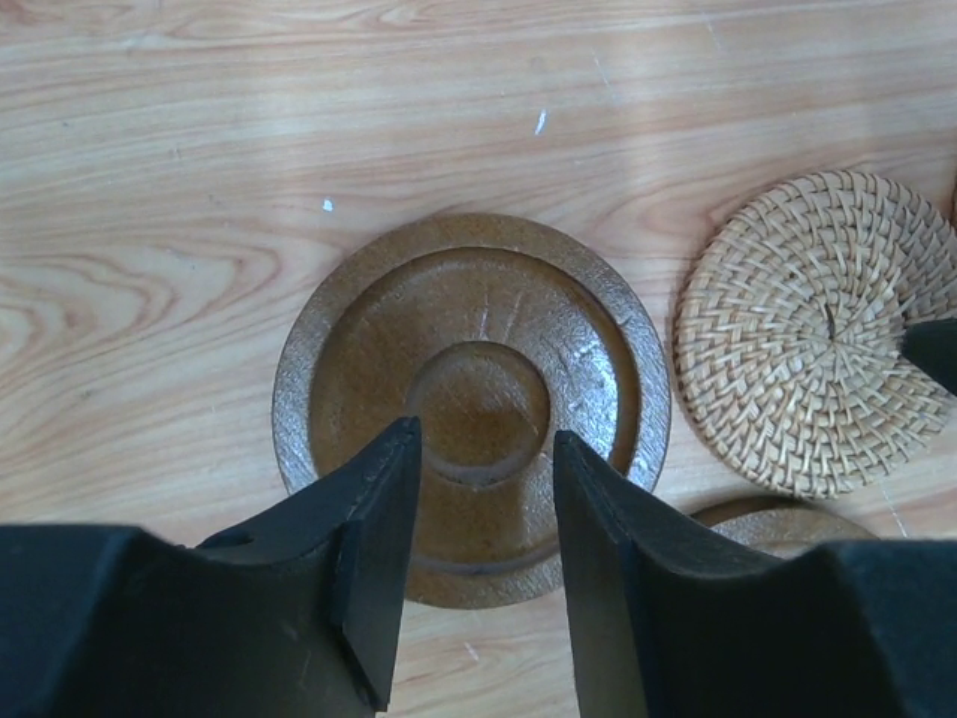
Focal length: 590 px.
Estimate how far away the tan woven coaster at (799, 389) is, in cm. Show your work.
Physical size ≈ 10.0 cm
Edges: (816, 174), (816, 497)
Size in pixels = 497 - 174 = 323 px
Distance = focal length * physical size / size in pixels = 590 * 10.0 / 323 = 18.3 cm
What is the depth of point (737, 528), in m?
0.180
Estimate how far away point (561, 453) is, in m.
0.129
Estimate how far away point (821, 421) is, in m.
0.184
